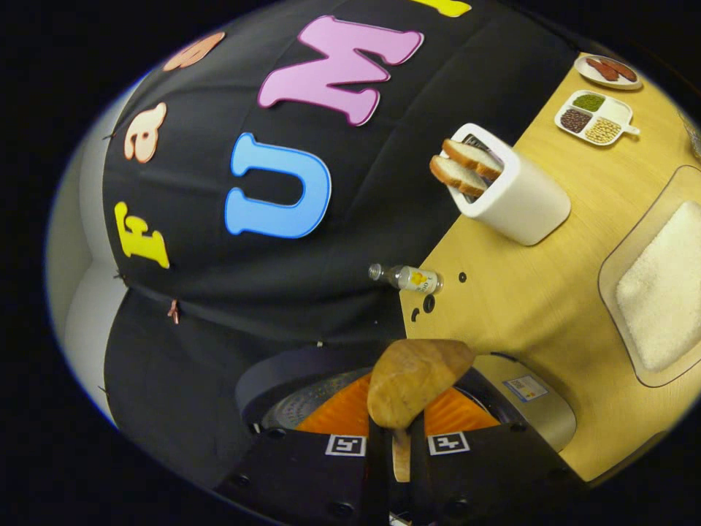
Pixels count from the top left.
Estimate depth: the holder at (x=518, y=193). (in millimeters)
approximately 223 mm
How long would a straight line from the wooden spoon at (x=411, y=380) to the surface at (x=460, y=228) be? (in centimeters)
approximately 53.8 cm
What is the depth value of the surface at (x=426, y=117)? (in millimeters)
approximately 429 mm
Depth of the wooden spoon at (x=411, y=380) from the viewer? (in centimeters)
approximately 8.3 cm
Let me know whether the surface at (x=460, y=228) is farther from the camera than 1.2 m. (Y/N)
N
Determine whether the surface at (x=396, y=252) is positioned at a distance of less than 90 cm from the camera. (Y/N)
Y
